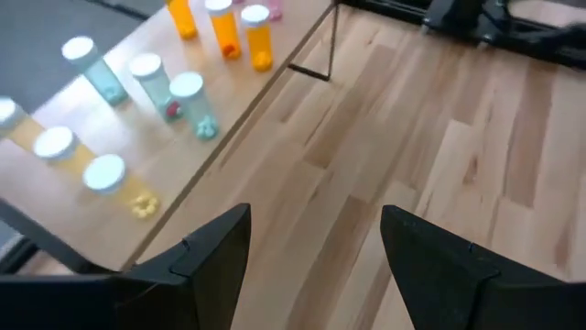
What's the depth of the surface at 526,153 in this frame? Round it.
43 cm

how far away is the surface at 389,42 from the camera in this shot
Round it.
55 cm

How much further away from here is the surface at 461,155 than the surface at 189,81? Round it.
20 cm

Please report the distance between the lens and the surface at 321,195. Round it.
41 cm

What distance separates the surface at 461,155 from the surface at 321,195? Round it.
21 cm

Determine the distance from the surface at 560,198 to the surface at 189,81. Round it.
48 cm

the depth at the surface at 560,198? Round it.
39 cm

So how far away from us is the surface at 506,231 in this picture? Round it.
37 cm

